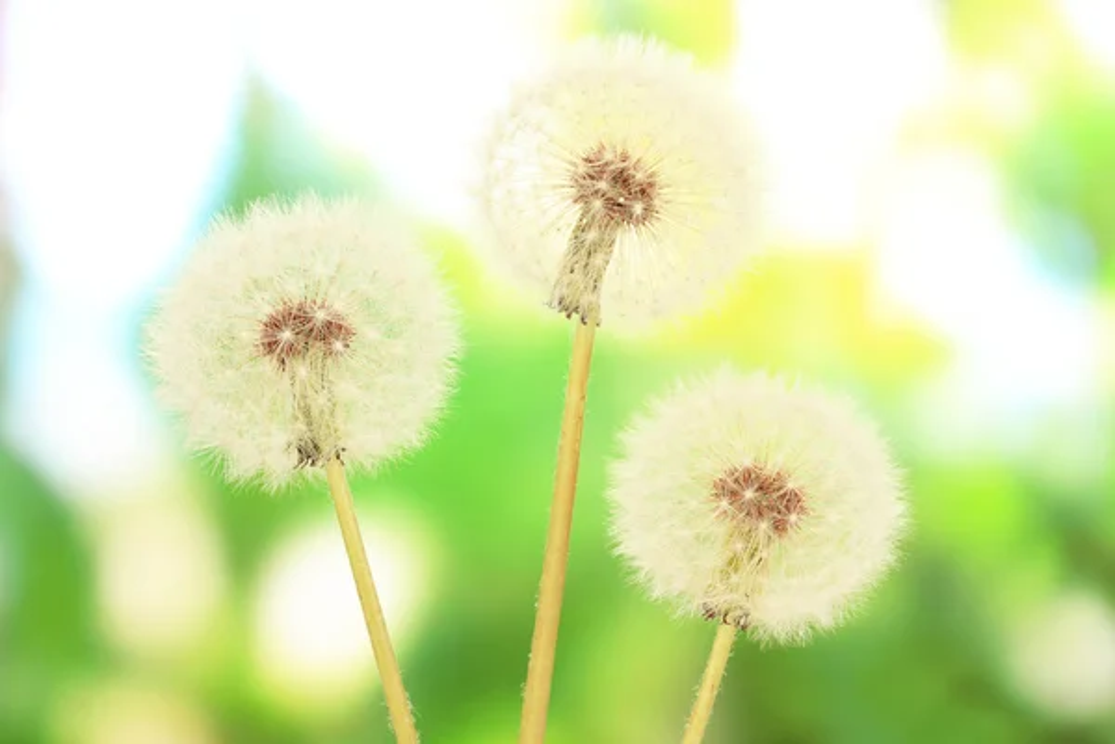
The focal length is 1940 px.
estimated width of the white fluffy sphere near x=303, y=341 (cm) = 4.5
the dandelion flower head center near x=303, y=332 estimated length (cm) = 1.3
